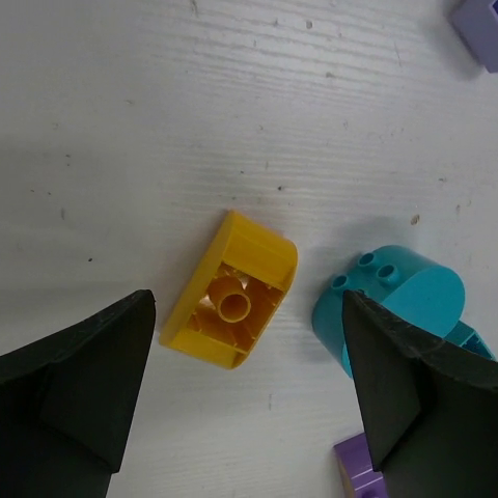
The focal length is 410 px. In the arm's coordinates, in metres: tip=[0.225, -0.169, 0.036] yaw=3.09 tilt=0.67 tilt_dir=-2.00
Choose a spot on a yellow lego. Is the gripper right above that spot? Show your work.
Yellow lego: at (239, 285)
Going straight down, the gripper lands at: (239, 290)
Error right in the image ~ 0.001 m
Error up in the image ~ 0.001 m
Image right, in the arm's axes = (cos(yaw), sin(yaw)) = (cos(3.09), sin(3.09)) = (-0.999, 0.052)
Image up, in the arm's axes = (-sin(yaw), cos(yaw)) = (-0.052, -0.999)
Move = error right * image right + error up * image up = 0.001 * (-0.999, 0.052) + 0.001 * (-0.052, -0.999) = (-0.001, -0.001) m
Target = tip + move = (0.225, -0.169) + (-0.001, -0.001) = (0.224, -0.170) m
Length of the move = sqrt((-0.001)**2 + (-0.001)**2) = 0.001 m
Lined up (within 0.02 m)? 0.001 < 0.02, so yes
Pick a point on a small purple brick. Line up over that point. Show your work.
Small purple brick: at (363, 482)
Going straight down, the gripper lands at: (239, 290)
Error right in the image ~ 0.068 m
Error up in the image ~ -0.124 m
Image right, in the arm's axes = (cos(yaw), sin(yaw)) = (cos(3.09), sin(3.09)) = (-0.999, 0.052)
Image up, in the arm's axes = (-sin(yaw), cos(yaw)) = (-0.052, -0.999)
Move = error right * image right + error up * image up = 0.068 * (-0.999, 0.052) + (-0.124) * (-0.052, -0.999) = (-0.061, 0.127) m
Target = tip + move = (0.225, -0.169) + (-0.061, 0.127) = (0.164, -0.042) m
Length of the move = sqrt((-0.061)**2 + 0.127**2) = 0.141 m
Lined up to begin with (within 0.02 m)? 0.141 >= 0.02, so no
